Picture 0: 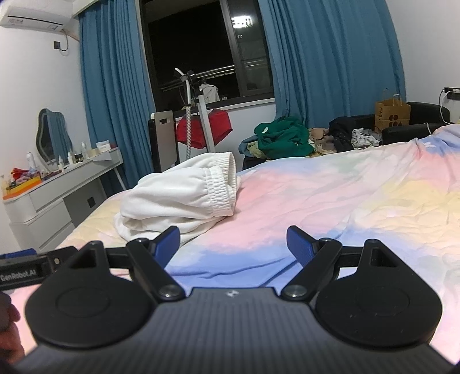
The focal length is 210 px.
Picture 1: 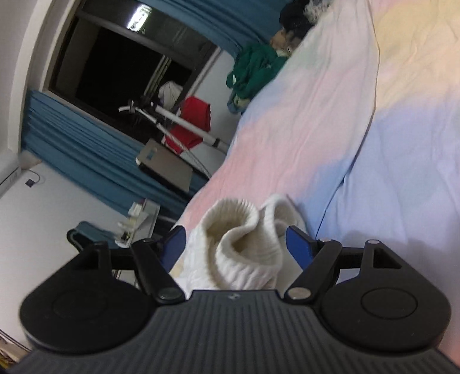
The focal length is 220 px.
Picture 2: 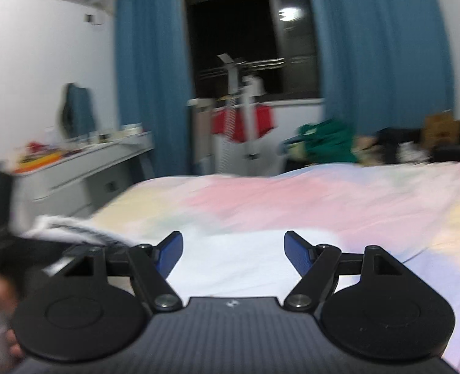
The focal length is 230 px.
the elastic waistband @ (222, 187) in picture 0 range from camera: 18 in
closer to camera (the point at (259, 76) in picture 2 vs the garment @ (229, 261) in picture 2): the garment @ (229, 261) in picture 2
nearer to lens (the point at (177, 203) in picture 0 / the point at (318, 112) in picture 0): the point at (177, 203) in picture 0
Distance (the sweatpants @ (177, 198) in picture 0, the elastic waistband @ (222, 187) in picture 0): 4 in
